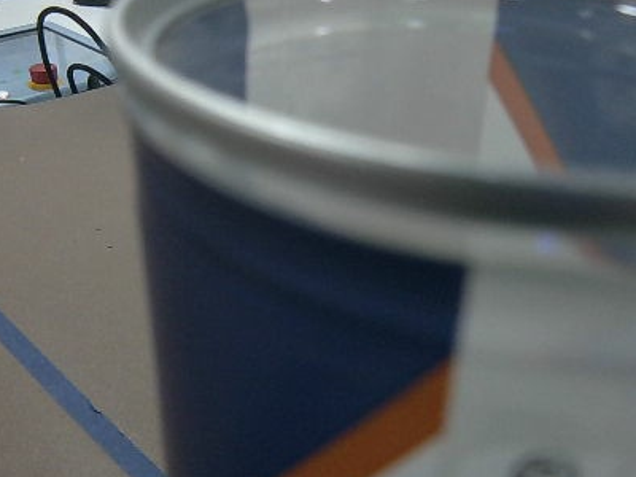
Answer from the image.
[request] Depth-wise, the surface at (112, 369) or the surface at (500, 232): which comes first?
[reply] the surface at (500, 232)
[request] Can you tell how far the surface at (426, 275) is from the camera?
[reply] It's 92 mm away.
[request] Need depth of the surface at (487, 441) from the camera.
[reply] Roughly 95 mm from the viewpoint.
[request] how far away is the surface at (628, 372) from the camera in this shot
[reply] The depth is 96 mm.
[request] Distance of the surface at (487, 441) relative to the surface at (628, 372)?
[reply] Estimated: 20 mm.
